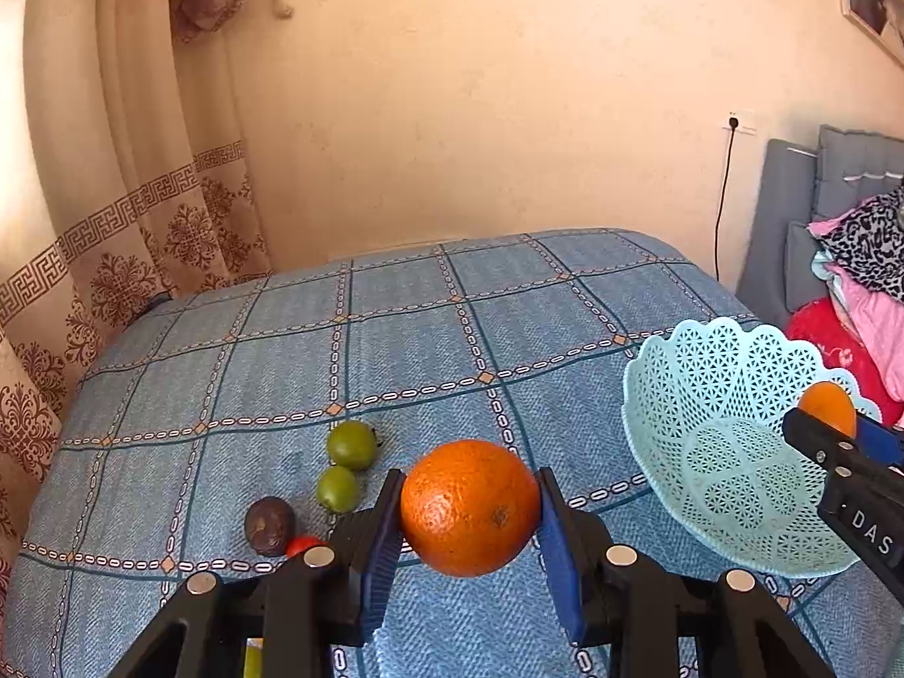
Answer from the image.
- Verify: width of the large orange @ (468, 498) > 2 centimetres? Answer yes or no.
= yes
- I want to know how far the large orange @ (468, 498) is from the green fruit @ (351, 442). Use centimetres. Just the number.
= 18.4
